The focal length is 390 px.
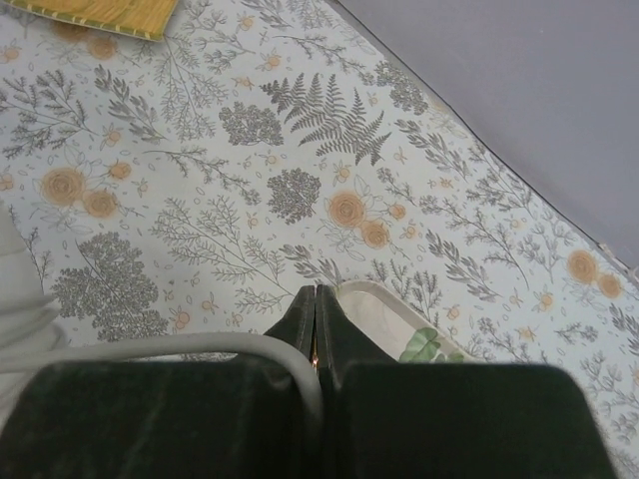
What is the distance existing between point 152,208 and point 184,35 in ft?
0.674

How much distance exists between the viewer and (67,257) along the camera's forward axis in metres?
0.375

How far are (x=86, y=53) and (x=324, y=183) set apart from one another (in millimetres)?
293

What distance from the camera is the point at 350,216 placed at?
16.90 inches

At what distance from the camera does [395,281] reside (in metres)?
0.422

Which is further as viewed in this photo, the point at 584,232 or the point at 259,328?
the point at 584,232

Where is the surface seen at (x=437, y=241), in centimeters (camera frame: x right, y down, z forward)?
(13.2, -0.2, 43.9)

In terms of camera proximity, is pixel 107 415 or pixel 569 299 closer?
pixel 107 415

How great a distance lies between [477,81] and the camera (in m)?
0.440

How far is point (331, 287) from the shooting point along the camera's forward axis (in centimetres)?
41.0

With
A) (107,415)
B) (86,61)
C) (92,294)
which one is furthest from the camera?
(86,61)

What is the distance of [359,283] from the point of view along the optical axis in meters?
0.400

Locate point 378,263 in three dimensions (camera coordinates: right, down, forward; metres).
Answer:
(0.063, 0.022, 0.423)

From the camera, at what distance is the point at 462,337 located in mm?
422

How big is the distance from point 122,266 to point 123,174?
0.315 ft

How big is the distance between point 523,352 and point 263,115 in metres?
0.390

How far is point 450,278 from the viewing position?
43.3 centimetres
